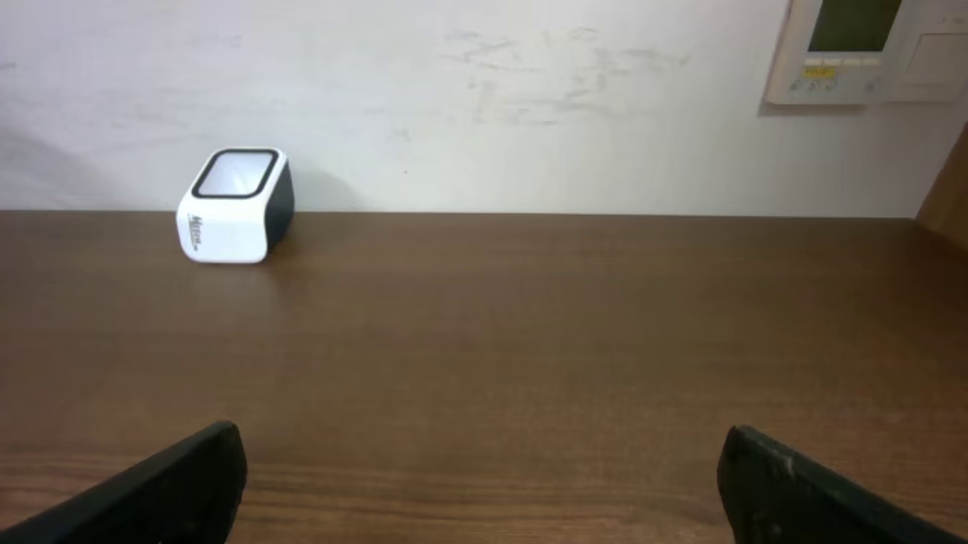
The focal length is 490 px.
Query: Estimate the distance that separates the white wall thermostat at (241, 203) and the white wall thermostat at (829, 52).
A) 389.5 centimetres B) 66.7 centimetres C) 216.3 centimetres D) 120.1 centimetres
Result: B
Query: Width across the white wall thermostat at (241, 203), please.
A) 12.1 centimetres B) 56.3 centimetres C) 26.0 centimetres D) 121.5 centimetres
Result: A
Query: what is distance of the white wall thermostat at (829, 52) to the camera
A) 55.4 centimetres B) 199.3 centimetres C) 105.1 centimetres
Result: A
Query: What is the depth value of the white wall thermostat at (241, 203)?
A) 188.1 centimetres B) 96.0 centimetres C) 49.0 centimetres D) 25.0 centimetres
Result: C
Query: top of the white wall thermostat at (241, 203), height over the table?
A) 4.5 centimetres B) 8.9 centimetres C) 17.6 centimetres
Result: B
